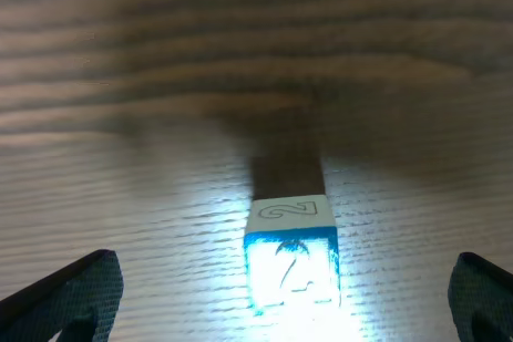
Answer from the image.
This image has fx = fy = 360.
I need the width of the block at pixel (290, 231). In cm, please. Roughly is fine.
3
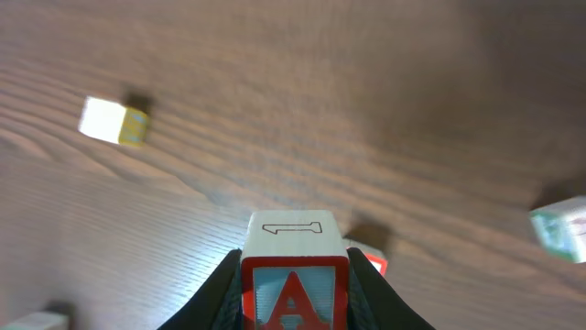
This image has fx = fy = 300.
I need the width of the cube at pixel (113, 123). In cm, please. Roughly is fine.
3
